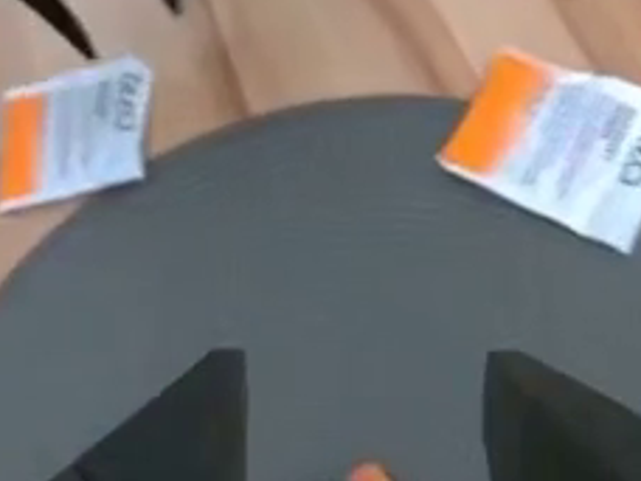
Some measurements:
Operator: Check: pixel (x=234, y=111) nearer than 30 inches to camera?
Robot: Yes
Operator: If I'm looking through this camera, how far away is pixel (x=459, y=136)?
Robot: About 14.3 inches from the camera.
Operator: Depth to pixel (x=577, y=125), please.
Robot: Somewhere near 13.8 inches.
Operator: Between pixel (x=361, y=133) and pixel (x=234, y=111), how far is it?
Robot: ~2.4 inches
